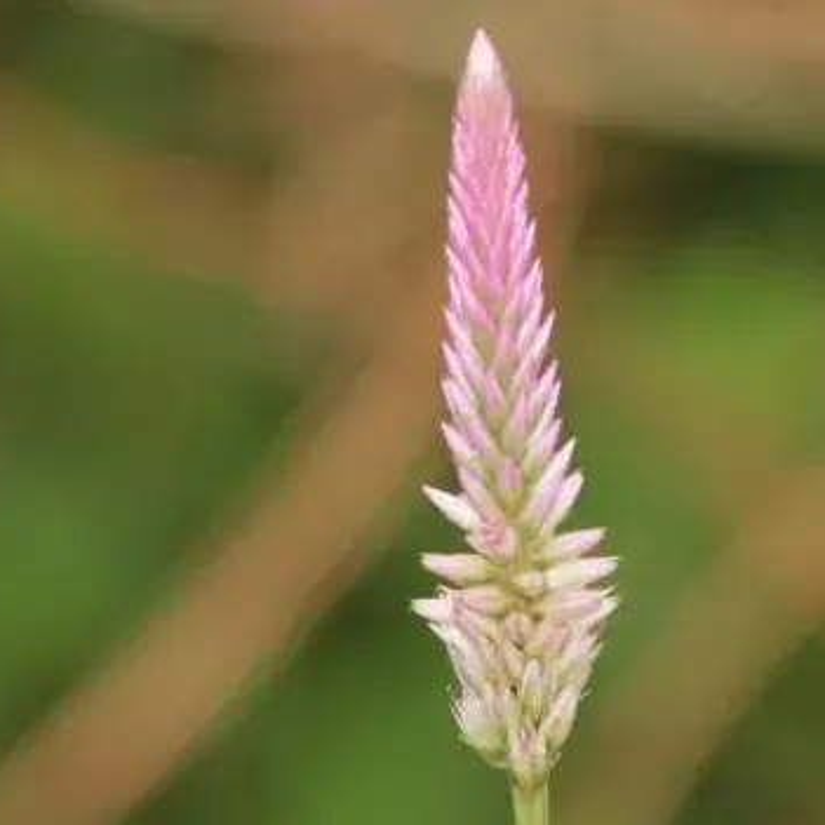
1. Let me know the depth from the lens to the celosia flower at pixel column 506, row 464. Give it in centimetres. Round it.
32 centimetres
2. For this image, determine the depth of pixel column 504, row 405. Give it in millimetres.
325 millimetres
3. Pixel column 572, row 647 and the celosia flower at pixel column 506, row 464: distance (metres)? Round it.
0.02 metres
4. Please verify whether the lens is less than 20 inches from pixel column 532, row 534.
yes
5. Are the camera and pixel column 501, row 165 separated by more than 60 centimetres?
no
